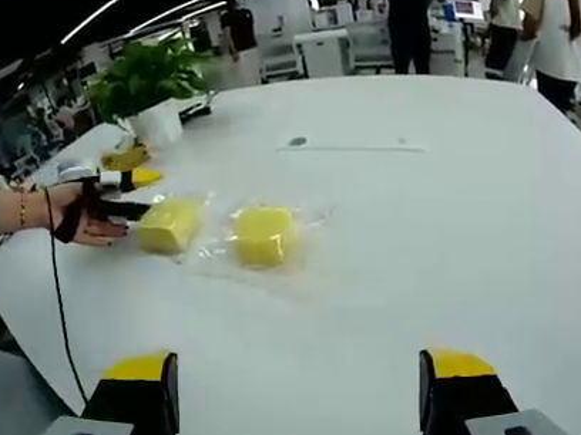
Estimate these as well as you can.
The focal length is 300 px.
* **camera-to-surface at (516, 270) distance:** 0.256 m
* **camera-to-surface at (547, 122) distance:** 0.505 m
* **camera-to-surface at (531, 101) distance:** 0.617 m
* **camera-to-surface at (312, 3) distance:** 4.786 m
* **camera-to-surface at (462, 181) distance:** 0.398 m
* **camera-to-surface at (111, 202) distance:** 0.411 m
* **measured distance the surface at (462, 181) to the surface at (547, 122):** 0.420 m
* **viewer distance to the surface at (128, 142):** 0.715 m
